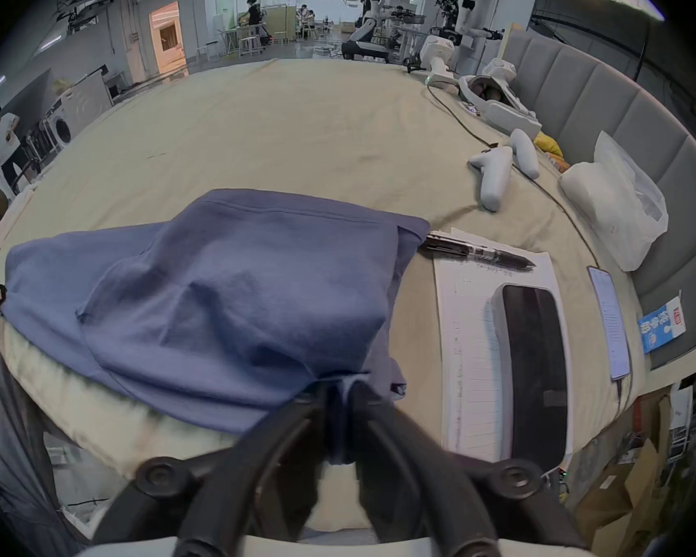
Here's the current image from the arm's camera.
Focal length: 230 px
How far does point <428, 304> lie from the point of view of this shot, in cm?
16.9 centimetres
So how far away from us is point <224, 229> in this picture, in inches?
5.7 inches
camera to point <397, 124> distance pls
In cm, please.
31.4 centimetres
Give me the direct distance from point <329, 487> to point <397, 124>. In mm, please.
435 millimetres
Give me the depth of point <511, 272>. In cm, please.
19.1 centimetres
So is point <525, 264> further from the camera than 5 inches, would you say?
yes
